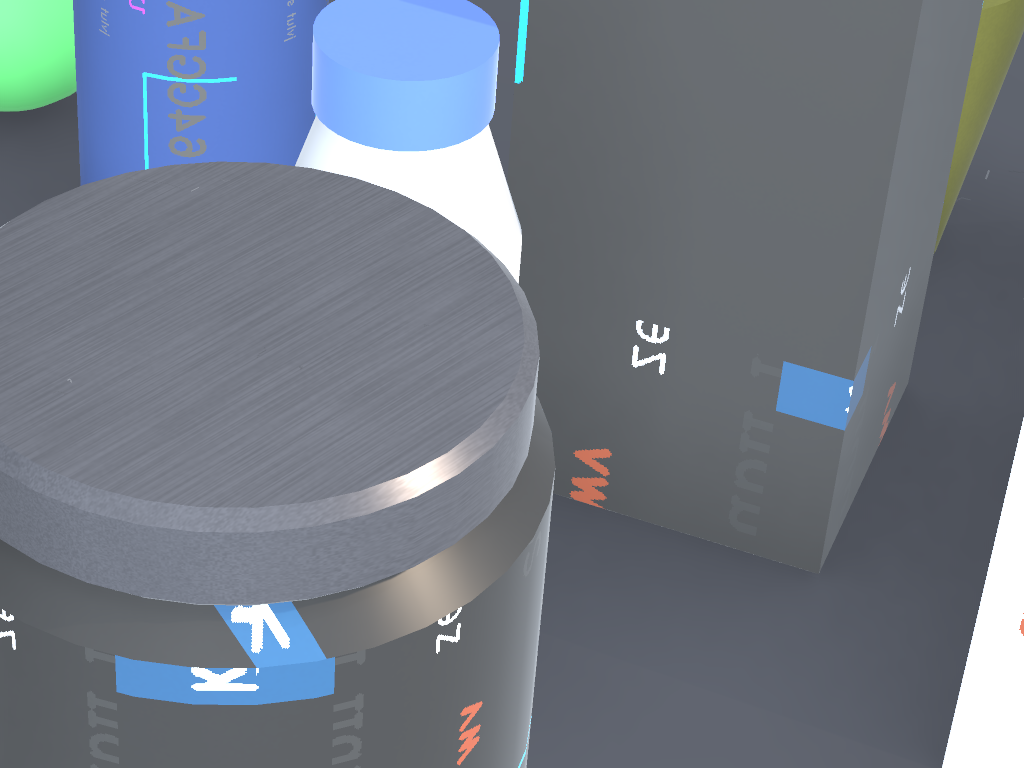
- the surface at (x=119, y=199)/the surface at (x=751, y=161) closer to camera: the surface at (x=119, y=199)
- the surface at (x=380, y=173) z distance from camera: 421 millimeters
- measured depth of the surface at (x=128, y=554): 301 millimeters
